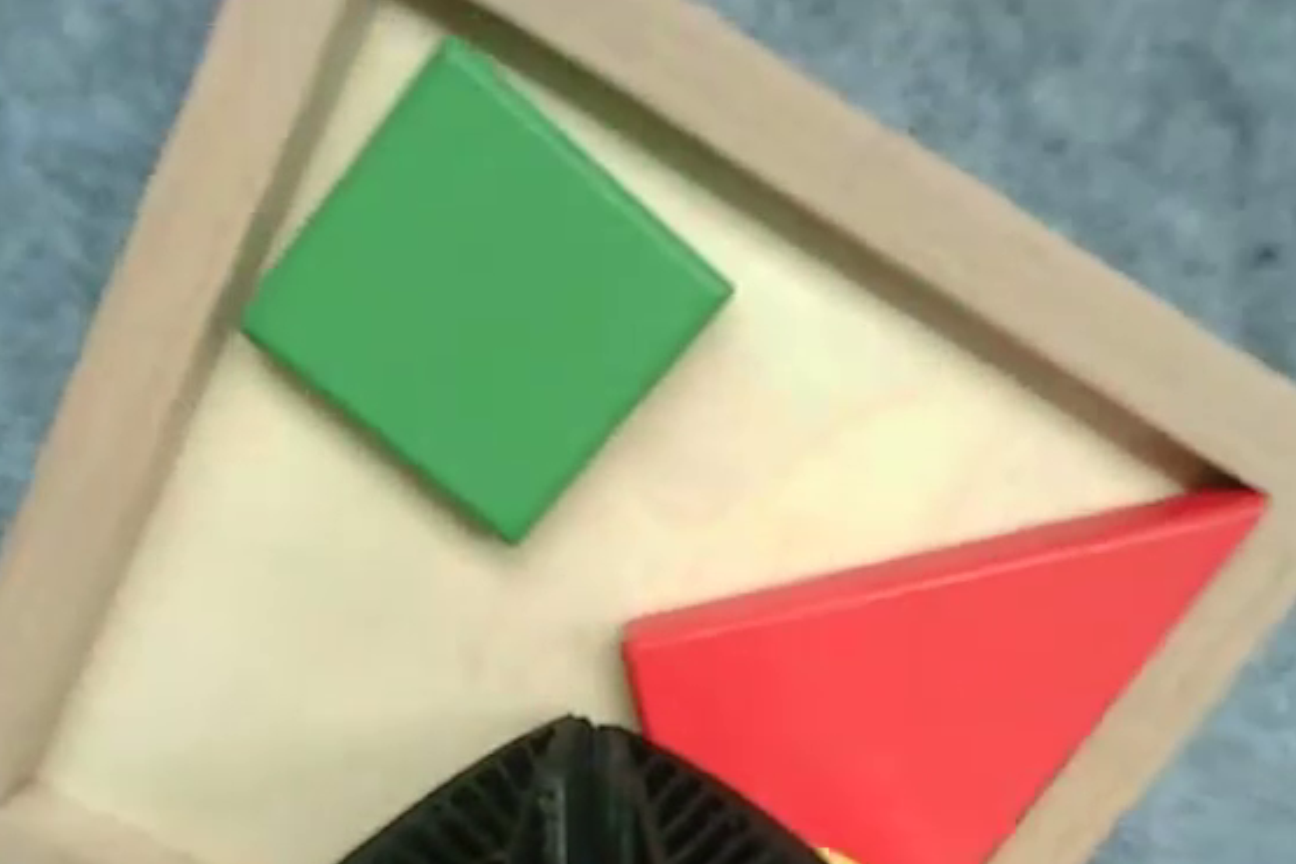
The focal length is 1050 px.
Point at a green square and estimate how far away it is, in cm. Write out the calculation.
Position in the image: (479, 297)
Edges: (343, 178), (627, 409)
Apparent size = √((627 - 343)² + (409 - 178)²) = 366 px
Actual size ≈ 3.4 cm
Distance = focal length × actual size / apparent size = 1050 × 3.4 / 366 = 9.8 cm
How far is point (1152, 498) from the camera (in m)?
0.114
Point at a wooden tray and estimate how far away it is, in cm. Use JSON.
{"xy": [239, 640], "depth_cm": 11.9}
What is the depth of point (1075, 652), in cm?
11.2
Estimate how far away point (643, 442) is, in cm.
11.3
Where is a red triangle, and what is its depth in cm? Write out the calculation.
Position in the image: (893, 706)
Edges: (938, 552), (1004, 839)
Apparent size = √((1004 - 938)² + (839 - 552)²) = 294 px
Actual size ≈ 3.4 cm
Distance = focal length × actual size / apparent size = 1050 × 3.4 / 294 = 12.1 cm
